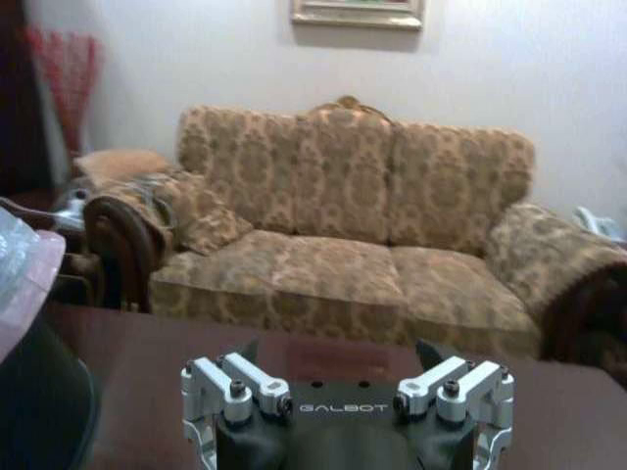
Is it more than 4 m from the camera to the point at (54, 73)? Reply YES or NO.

NO

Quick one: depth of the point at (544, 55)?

Estimated at 189.1 cm.

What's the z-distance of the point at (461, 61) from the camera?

194.8 cm.

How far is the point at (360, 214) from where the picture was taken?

Around 183.7 cm.

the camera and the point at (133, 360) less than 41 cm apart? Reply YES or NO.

NO

